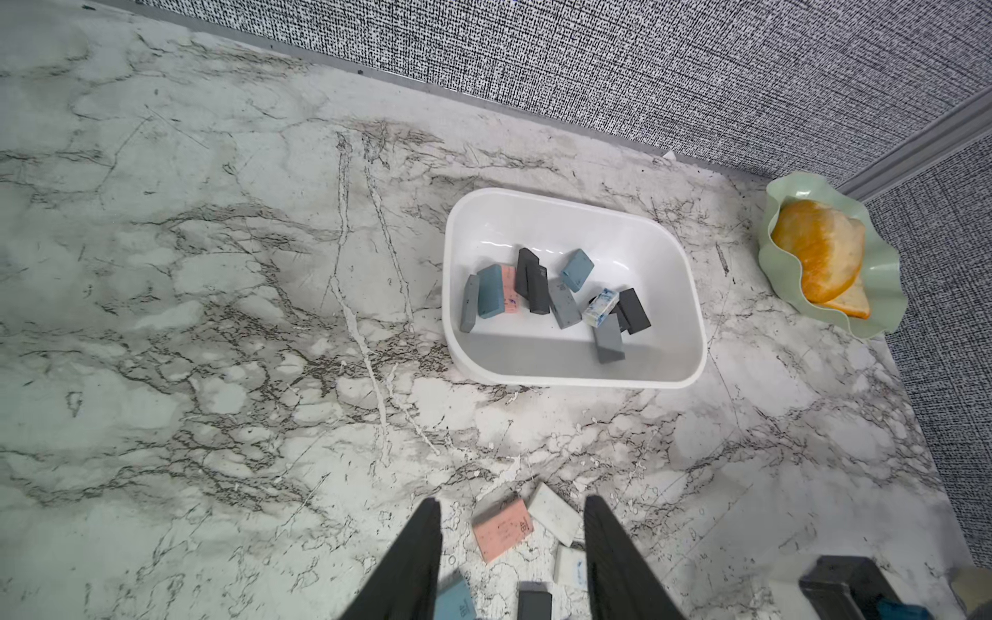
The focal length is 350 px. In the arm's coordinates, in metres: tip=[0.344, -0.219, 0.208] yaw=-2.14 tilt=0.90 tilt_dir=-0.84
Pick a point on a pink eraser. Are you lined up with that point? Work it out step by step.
Pink eraser: pixel (508, 528)
Spot straight below the gripper: (425, 484)
Offset right in the picture ≈ 0.064 m
Offset up in the picture ≈ -0.029 m
Picture right, in the arm's axes = (cos(yaw), sin(yaw)) = (cos(-2.14), sin(-2.14)) = (-0.539, -0.842)
Picture up, in the arm's axes = (-sin(yaw), cos(yaw)) = (0.842, -0.539)
Move = offset right · picture right + offset up · picture up = 0.064 · (-0.539, -0.842) + (-0.029) · (0.842, -0.539) = (-0.059, -0.038) m
New position = tip + move = (0.344, -0.219) + (-0.059, -0.038) = (0.285, -0.257) m
Length of the move = √((-0.059)² + (-0.038)²) = 0.070 m
Lined up (within 0.02 m)? 0.070 ≥ 0.02, so no
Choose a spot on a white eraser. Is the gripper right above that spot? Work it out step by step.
White eraser: pixel (549, 509)
Spot straight below the gripper: (425, 484)
Offset right in the picture ≈ 0.098 m
Offset up in the picture ≈ -0.018 m
Picture right, in the arm's axes = (cos(yaw), sin(yaw)) = (cos(-2.14), sin(-2.14)) = (-0.539, -0.842)
Picture up, in the arm's axes = (-sin(yaw), cos(yaw)) = (0.842, -0.539)
Move = offset right · picture right + offset up · picture up = 0.098 · (-0.539, -0.842) + (-0.018) · (0.842, -0.539) = (-0.068, -0.073) m
New position = tip + move = (0.344, -0.219) + (-0.068, -0.073) = (0.276, -0.292) m
Length of the move = √((-0.068)² + (-0.073)²) = 0.100 m
Lined up (within 0.02 m)? 0.100 ≥ 0.02, so no
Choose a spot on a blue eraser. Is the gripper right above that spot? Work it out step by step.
Blue eraser: pixel (491, 276)
Spot straight below the gripper: (425, 484)
Offset right in the picture ≈ 0.042 m
Offset up in the picture ≈ 0.162 m
Picture right, in the arm's axes = (cos(yaw), sin(yaw)) = (cos(-2.14), sin(-2.14)) = (-0.539, -0.842)
Picture up, in the arm's axes = (-sin(yaw), cos(yaw)) = (0.842, -0.539)
Move = offset right · picture right + offset up · picture up = 0.042 · (-0.539, -0.842) + 0.162 · (0.842, -0.539) = (0.114, -0.123) m
New position = tip + move = (0.344, -0.219) + (0.114, -0.123) = (0.458, -0.342) m
Length of the move = √(0.114² + (-0.123)²) = 0.168 m
Lined up (within 0.02 m)? 0.168 ≥ 0.02, so no
